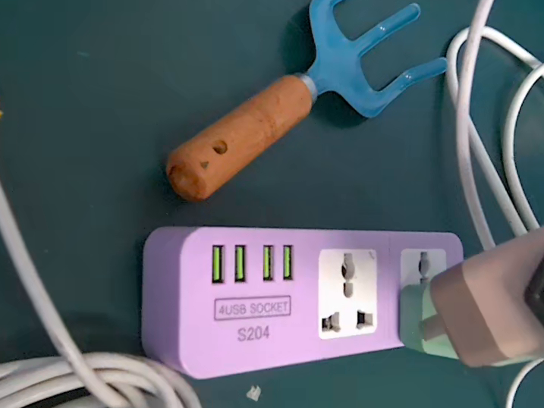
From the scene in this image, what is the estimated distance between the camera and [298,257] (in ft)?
0.652

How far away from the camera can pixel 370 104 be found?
0.280 metres

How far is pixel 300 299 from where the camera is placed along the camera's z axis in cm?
19.7

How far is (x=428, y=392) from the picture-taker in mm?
275

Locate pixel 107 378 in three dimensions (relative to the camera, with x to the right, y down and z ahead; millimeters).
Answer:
(-53, 52, 163)

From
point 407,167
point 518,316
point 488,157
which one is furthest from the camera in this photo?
point 488,157

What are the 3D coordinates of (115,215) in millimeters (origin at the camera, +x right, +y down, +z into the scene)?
(-60, 4, 192)

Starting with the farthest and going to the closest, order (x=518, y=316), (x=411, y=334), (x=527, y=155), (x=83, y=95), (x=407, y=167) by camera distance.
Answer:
(x=527, y=155)
(x=407, y=167)
(x=411, y=334)
(x=83, y=95)
(x=518, y=316)

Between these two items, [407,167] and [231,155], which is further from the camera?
[407,167]

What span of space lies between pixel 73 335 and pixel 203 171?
7.1 cm

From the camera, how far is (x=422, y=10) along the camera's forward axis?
0.342 meters

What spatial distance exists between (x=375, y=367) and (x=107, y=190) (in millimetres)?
153

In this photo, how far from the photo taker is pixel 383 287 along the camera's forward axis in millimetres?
222

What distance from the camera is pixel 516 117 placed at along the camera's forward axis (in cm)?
38.8

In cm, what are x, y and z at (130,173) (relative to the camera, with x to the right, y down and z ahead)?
(-5.6, -1.1, 19.9)

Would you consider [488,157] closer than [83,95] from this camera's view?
No

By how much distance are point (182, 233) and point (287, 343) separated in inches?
2.17

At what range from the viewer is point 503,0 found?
413 mm

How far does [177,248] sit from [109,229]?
0.111ft

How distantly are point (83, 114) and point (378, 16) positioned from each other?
19.9cm

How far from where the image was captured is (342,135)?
0.275 meters

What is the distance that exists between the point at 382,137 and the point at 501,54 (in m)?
0.166

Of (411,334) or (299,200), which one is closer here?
(411,334)
